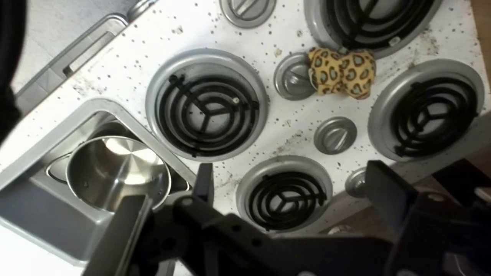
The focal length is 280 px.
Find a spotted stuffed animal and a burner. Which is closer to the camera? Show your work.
Spotted stuffed animal: at (341, 73), depth ≈ 28.0 cm
Burner: at (287, 194), depth ≈ 38.4 cm
Depths: 28.0 < 38.4
Closer to the camera: spotted stuffed animal
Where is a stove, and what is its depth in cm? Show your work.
Location: (377, 25)
Opposite edges: (310, 29), (424, 29)
Size in pixels = 424 - 310 = 114 px
True size ≈ 11.4 cm
Distance from the camera = focal length · true size / size in pixels = 280 · 11.4 / 114 = 28.0 cm
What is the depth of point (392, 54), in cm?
29.5
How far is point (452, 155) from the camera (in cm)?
37.6
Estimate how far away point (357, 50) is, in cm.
28.2
